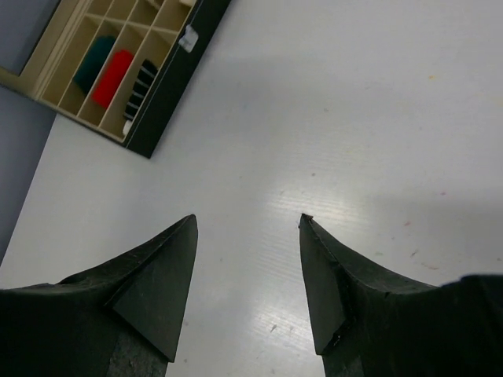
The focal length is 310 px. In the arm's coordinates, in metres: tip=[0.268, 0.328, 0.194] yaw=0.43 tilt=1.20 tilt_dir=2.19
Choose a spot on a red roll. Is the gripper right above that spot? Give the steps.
Red roll: at (107, 86)
Where the gripper would land: (332, 252)
Gap right in the image ~ -0.295 m
Gap up in the image ~ 0.237 m
Image right, in the arm's axes = (cos(yaw), sin(yaw)) = (cos(0.43), sin(0.43)) = (0.909, 0.417)
Image up, in the arm's axes = (-sin(yaw), cos(yaw)) = (-0.417, 0.909)
Move = gap right * image right + gap up * image up = -0.295 * (0.909, 0.417) + 0.237 * (-0.417, 0.909) = (-0.367, 0.092) m
New position = tip + move = (0.268, 0.328) + (-0.367, 0.092) = (-0.099, 0.420) m
Distance to move = sqrt((-0.367)**2 + 0.092**2) = 0.378 m
Lined up (within 0.02 m)? 0.378 >= 0.02, so no
